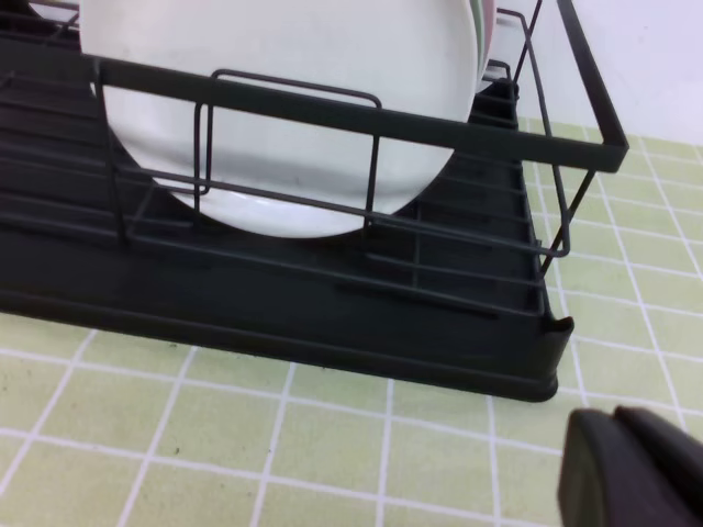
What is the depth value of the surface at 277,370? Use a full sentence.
The distance between the lens and the surface at 277,370 is 31.0 cm.
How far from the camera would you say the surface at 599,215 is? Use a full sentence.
Along the camera's viewing axis, the surface at 599,215 is 45.3 cm out.
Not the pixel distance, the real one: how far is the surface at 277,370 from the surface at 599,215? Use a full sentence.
The surface at 599,215 lies at a distance from the surface at 277,370 of about 26.4 cm.
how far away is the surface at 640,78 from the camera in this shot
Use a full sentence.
Looking through the camera, the surface at 640,78 is about 52.9 cm away.
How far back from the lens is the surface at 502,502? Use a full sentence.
The surface at 502,502 has a depth from the camera of 27.3 cm.
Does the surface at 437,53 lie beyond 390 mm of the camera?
no
